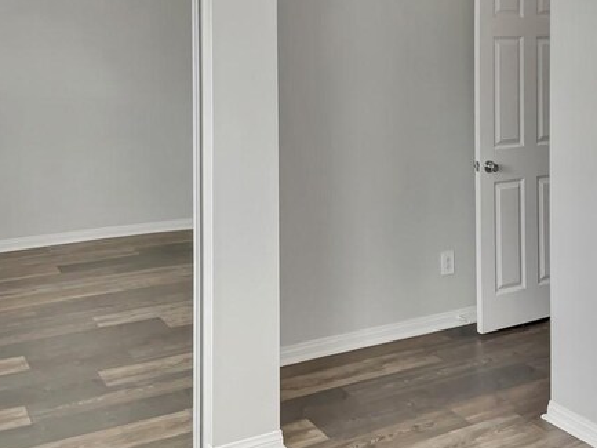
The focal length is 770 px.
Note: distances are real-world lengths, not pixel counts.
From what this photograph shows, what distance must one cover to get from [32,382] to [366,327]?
1.86 meters

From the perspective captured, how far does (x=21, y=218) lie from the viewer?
257 centimetres

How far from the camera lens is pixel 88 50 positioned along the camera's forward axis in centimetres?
262

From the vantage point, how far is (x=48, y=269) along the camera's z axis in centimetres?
264

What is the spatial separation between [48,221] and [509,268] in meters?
2.57

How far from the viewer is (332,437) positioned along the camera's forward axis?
10.0 ft

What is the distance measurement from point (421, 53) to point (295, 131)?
86 cm

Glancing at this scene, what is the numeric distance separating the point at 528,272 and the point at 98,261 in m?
2.53

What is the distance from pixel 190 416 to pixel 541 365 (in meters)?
1.76

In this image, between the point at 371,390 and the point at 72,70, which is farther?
the point at 371,390

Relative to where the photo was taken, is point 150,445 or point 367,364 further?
point 367,364

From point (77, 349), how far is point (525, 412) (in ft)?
5.98

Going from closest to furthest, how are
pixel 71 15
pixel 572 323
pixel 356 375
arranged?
pixel 71 15 < pixel 572 323 < pixel 356 375

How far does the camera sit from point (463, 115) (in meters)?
4.22

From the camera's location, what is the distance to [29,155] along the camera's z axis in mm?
2536

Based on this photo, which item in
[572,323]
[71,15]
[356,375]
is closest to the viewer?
[71,15]

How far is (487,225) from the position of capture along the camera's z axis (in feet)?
13.4

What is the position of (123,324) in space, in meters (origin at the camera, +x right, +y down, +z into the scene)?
(-0.63, 0.36, 2.80)

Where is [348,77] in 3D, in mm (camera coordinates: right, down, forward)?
(248, -729, 3801)

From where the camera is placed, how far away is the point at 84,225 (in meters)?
2.66

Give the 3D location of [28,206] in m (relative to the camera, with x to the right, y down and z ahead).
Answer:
(-0.89, -0.06, 2.57)

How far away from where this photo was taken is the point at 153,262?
9.13 ft

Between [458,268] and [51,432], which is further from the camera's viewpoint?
[458,268]
